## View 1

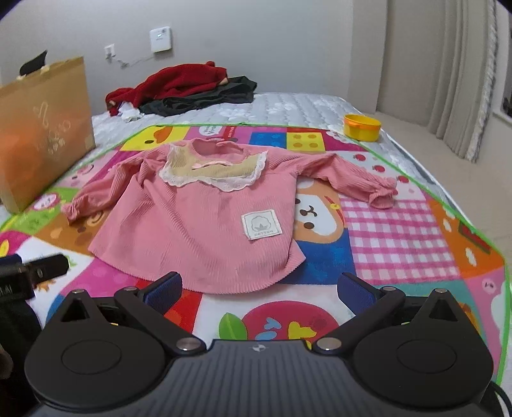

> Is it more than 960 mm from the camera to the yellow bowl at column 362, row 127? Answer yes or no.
No
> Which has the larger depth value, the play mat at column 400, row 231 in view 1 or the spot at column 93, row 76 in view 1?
The spot at column 93, row 76 in view 1
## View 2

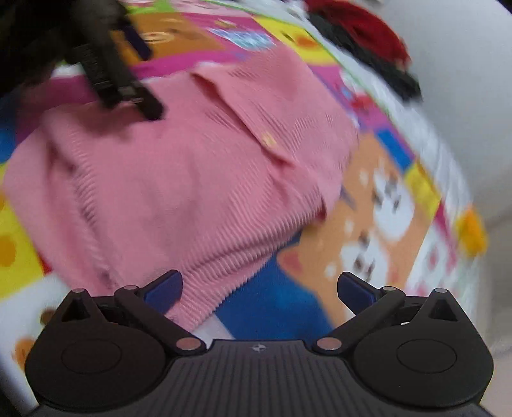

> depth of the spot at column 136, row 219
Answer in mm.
About 151 mm
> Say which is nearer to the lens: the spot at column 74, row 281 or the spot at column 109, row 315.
The spot at column 109, row 315
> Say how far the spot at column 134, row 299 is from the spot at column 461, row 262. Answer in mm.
About 451 mm
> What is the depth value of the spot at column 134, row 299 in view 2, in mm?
About 77 mm
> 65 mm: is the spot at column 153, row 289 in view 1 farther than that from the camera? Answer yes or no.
Yes
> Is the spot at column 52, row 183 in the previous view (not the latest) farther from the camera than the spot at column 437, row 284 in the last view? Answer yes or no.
Yes
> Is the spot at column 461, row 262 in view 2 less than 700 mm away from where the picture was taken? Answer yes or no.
Yes
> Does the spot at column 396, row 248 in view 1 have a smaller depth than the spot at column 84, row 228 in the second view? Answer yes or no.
No
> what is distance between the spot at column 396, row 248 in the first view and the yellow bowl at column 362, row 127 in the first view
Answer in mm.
About 451 mm
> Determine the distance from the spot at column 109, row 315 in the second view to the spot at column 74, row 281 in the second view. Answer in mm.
About 86 mm
